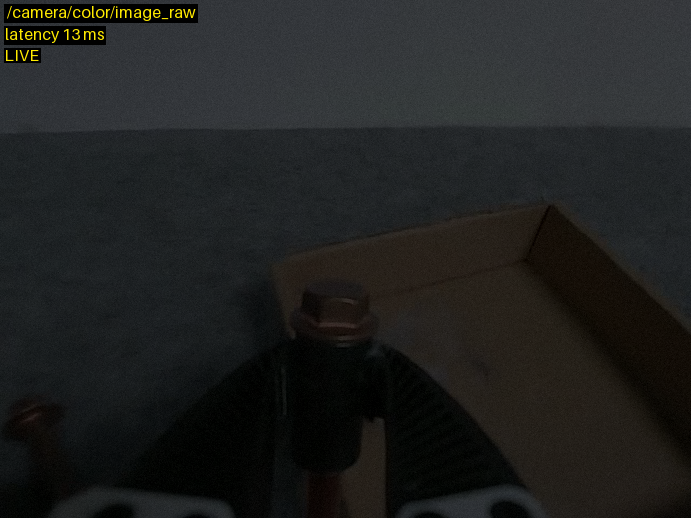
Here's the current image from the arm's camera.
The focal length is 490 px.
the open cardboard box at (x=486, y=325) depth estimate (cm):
25.3
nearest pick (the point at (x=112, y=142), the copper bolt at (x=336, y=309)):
copper bolt at (x=336, y=309)
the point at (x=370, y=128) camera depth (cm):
40.2
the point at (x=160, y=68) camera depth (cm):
34.6
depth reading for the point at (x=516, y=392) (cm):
22.4
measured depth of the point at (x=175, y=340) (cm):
24.1
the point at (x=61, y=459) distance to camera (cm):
19.6
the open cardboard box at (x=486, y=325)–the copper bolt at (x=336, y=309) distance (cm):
16.0
